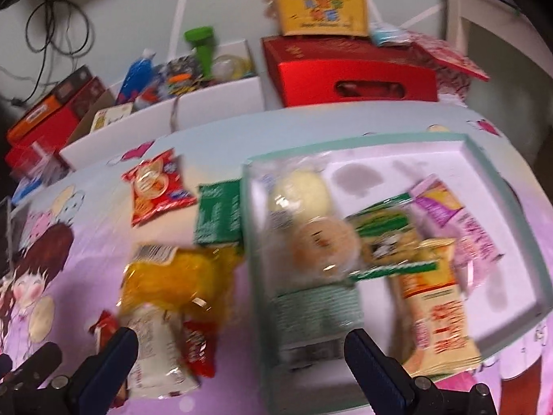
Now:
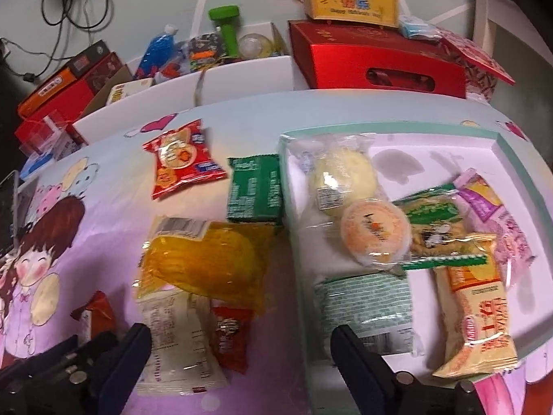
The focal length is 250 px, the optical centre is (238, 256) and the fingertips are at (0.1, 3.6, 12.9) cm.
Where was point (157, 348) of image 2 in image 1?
[138, 358]
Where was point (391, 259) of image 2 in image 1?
[339, 272]
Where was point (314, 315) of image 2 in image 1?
[270, 325]
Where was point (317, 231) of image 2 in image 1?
[273, 250]
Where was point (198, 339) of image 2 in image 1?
[171, 350]
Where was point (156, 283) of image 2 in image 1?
[135, 302]
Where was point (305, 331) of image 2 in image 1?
[262, 340]
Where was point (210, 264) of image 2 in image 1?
[178, 285]
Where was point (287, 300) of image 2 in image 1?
[248, 313]
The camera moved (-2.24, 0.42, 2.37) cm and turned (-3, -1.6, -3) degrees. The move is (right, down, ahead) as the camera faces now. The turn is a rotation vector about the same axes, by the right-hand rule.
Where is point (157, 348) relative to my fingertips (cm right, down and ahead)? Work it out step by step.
Same point in image 1: (138, 358)
Lens distortion: too large to triangulate
Depth ≈ 16.2 cm
Right of the camera ≈ -5.8 cm
Down from the camera ≈ 6.5 cm
From the fingertips = (right, down, depth) - fingertips = (-5.8, 6.5, 16.2) - (0.1, 3.6, 12.9) = (-5.9, 2.9, 3.3) cm
Between the fingers? no
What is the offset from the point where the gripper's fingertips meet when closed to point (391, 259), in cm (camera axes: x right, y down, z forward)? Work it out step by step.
Same point in image 1: (339, 272)
Lens distortion: too large to triangulate
Depth ≈ 12.9 cm
Right of the camera ≈ 9.1 cm
Down from the camera ≈ 0.2 cm
From the fingertips = (right, down, depth) - fingertips = (9.1, 0.2, 12.9) - (0.1, 3.6, 12.9) = (9.0, -3.4, 0.0) cm
Between the fingers? no
